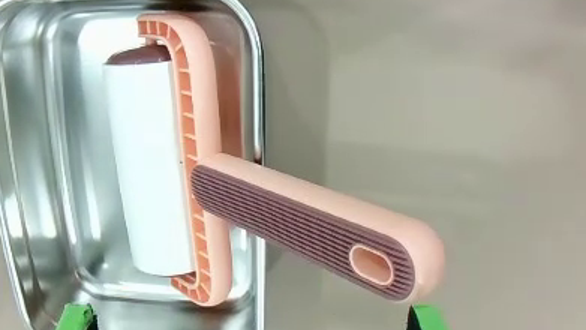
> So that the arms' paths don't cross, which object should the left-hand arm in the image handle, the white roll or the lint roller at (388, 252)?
The white roll
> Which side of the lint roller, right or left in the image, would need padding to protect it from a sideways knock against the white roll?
Left
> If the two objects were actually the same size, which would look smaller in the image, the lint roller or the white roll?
The white roll
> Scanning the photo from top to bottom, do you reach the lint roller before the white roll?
No
